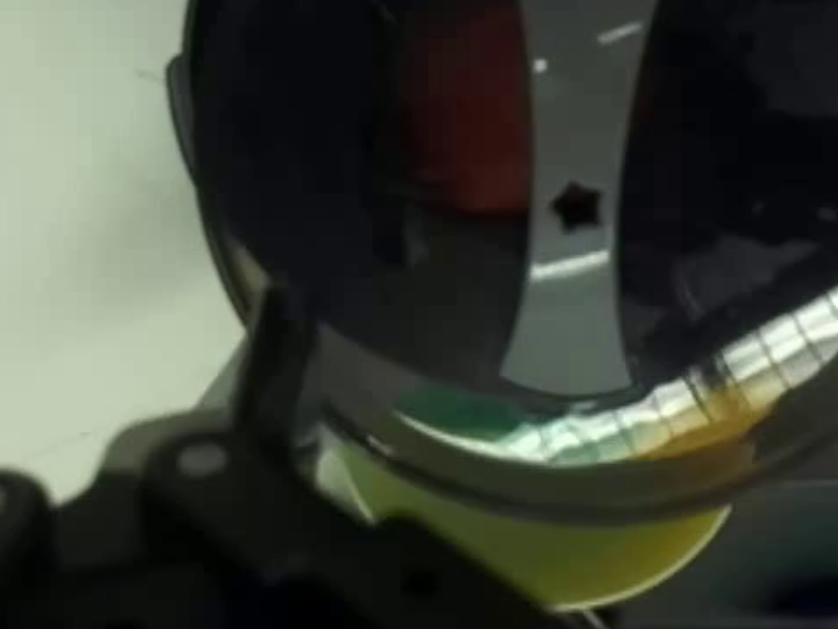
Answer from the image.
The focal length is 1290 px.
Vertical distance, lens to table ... 25 cm.
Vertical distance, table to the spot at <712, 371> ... 9 cm.
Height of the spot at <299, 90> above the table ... 8 cm.
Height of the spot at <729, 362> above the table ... 9 cm.
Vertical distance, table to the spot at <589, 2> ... 9 cm.
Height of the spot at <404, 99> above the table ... 9 cm.
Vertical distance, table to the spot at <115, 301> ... 0 cm.
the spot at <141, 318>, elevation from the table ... 0 cm.
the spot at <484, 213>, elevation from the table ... 9 cm.
